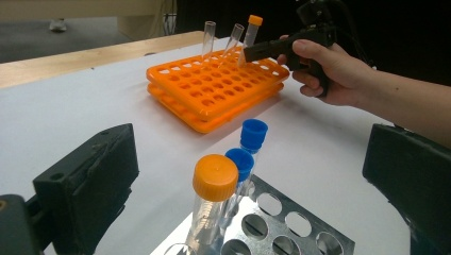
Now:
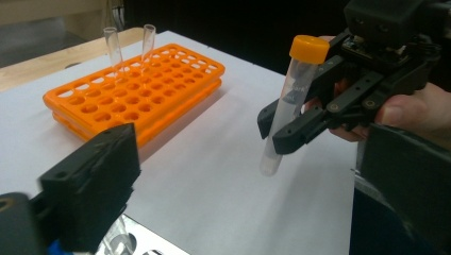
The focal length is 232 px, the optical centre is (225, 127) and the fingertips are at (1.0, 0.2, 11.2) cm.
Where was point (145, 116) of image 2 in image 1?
[230, 99]
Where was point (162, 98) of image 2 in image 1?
[241, 88]
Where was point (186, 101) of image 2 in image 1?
[258, 95]
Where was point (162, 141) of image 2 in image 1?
[234, 126]
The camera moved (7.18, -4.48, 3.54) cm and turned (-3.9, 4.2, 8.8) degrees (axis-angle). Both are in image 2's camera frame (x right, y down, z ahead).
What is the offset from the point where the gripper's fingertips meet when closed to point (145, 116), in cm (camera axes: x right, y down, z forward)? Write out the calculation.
Same point in image 1: (230, 99)
Lens distortion: small
Corrected for the turn = (230, 99) rotated by (3.9, -4.2, -8.8) degrees = (207, 84)
Parallax in x = 207 - 145 = 62 px
Pixels from centre = 207 - 225 = -18 px
Depth = (focal length * move right - pixels from centre * move ahead) / parallax = (232 * 7.18 - (-18) * 3.54) / 62 = (1665.76 - (-63.72)) / 62 = 1729.48 / 62 = 27.9 cm
Right of the camera = (x - centre x) * depth / focal length = (145 - 225) * 27.9 / 232 = -9.6 cm
Down from the camera = (y - centre y) * depth / focal length = (116 - 127) * 27.9 / 232 = -1.3 cm
From the fingertips = (right, down, depth) - fingertips = (-9.6, -1.3, 27.9) - (1.0, 0.2, 11.2) = (-10.6, -1.5, 16.7) cm
Is that point where the fingertips would close? no
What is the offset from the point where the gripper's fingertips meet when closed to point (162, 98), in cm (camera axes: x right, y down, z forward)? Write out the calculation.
Same point in image 1: (241, 88)
Lens distortion: small
Corrected for the turn = (241, 88) rotated by (3.9, -4.2, -8.8) degrees = (217, 71)
Parallax in x = 217 - 162 = 55 px
Pixels from centre = 217 - 225 = -8 px
Depth = (focal length * move right - pixels from centre * move ahead) / parallax = (232 * 7.18 - (-8) * 3.54) / 55 = (1665.76 - (-28.32)) / 55 = 1694.08 / 55 = 30.8 cm
Right of the camera = (x - centre x) * depth / focal length = (162 - 225) * 30.8 / 232 = -8.4 cm
Down from the camera = (y - centre y) * depth / focal length = (98 - 127) * 30.8 / 232 = -3.9 cm
From the fingertips = (right, down, depth) - fingertips = (-8.4, -3.9, 30.8) - (1.0, 0.2, 11.2) = (-9.4, -4.1, 19.6) cm
Is that point where the fingertips would close? no
